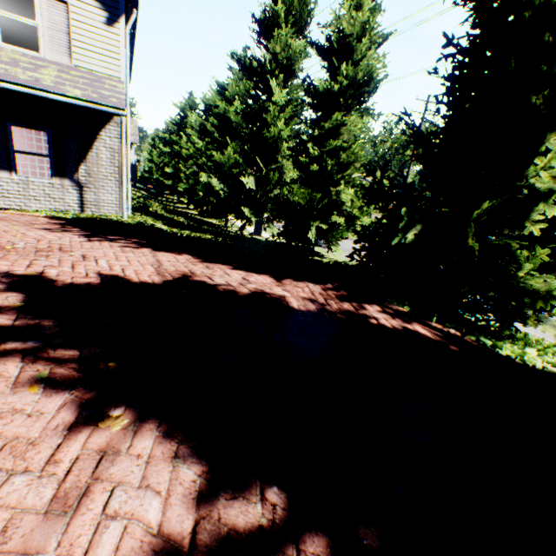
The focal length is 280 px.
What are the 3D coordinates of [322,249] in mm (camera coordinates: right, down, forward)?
(2912, -1838, 18094)

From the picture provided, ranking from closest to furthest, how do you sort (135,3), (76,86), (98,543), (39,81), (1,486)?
1. (98,543)
2. (1,486)
3. (39,81)
4. (76,86)
5. (135,3)

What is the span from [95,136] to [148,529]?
1129 cm

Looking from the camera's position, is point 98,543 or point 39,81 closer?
point 98,543

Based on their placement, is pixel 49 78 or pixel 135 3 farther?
pixel 135 3

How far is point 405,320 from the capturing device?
469 cm

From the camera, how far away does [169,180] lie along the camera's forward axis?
1273 inches

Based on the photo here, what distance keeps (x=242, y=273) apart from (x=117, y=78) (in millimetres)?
8707

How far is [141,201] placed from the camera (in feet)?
43.3

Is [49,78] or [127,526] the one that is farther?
[49,78]

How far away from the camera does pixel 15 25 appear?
38.0 feet

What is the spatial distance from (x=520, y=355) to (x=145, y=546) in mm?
5367

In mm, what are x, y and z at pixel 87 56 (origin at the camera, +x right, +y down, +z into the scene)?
(-5884, -6849, 8578)

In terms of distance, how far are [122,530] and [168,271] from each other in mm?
3834

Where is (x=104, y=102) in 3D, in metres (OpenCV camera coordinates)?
(-5.12, -5.17, 8.21)

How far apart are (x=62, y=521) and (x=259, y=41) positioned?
1642cm

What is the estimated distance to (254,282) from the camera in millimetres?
4930

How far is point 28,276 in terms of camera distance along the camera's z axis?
3760mm

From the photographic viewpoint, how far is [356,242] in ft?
20.3

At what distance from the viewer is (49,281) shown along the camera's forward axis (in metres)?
3.73

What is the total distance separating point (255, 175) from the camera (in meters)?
13.9

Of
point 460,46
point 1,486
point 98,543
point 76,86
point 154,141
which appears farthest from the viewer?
point 154,141

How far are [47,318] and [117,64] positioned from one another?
390 inches
